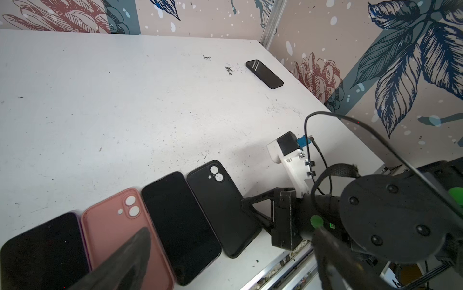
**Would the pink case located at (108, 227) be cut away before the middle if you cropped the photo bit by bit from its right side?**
no

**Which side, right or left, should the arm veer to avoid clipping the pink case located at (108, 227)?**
right

